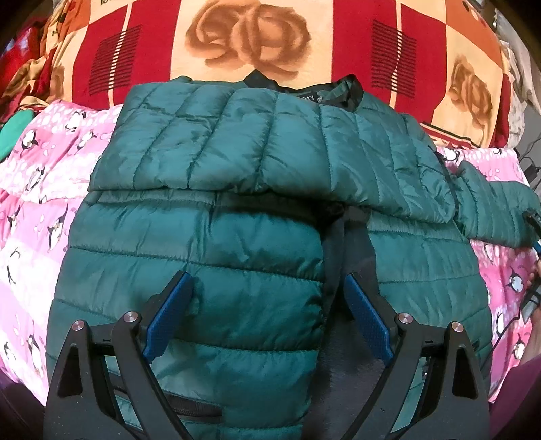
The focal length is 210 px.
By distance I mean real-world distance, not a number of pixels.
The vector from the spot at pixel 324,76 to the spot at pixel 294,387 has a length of thirty-eight centimetres.
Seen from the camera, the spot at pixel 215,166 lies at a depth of fourteen centimetres.
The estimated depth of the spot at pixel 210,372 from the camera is nine centimetres.
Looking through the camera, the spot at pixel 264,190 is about fifteen centimetres away.
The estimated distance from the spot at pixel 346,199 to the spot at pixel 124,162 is eighteen centimetres.
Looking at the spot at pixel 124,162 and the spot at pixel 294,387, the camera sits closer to the spot at pixel 294,387.
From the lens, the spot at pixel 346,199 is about fifteen centimetres away.
